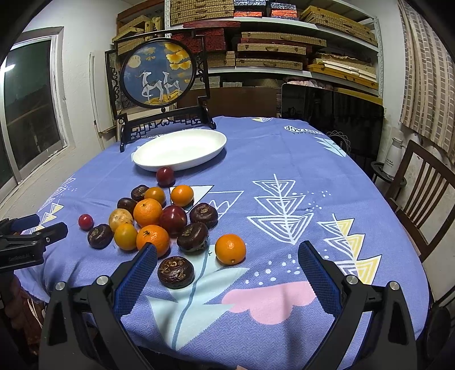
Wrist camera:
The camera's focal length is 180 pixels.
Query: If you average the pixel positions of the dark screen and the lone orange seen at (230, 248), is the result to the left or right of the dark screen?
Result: Left.
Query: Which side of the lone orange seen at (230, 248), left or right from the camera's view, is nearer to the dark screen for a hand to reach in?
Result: Right.
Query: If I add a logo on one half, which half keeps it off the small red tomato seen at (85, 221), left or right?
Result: Right.
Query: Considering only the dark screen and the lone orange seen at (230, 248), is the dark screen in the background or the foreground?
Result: The background.
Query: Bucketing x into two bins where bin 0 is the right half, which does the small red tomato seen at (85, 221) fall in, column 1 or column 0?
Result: Column 1.
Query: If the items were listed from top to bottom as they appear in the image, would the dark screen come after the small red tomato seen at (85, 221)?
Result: No.
